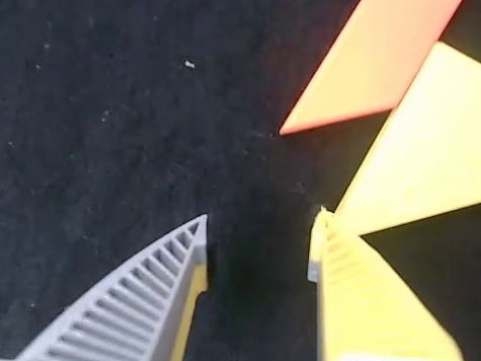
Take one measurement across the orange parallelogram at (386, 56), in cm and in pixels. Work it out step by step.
Physical span ≈ 2.6 cm
Edge pixels: (342, 29), (415, 75)
Span in pixels = √((415 - 342)² + (75 - 29)²) = 86 px
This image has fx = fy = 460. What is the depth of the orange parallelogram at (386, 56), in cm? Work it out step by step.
Distance = focal length × physical span / span in pixels = 460 × 2.6 / 86 = 13.9 cm
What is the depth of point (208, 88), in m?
0.14
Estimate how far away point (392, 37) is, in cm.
13.9
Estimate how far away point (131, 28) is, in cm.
14.4
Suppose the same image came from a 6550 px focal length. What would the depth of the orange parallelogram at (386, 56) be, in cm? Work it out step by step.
Distance = focal length × physical span / span in pixels = 6550 × 2.6 / 86 = 198.0 cm
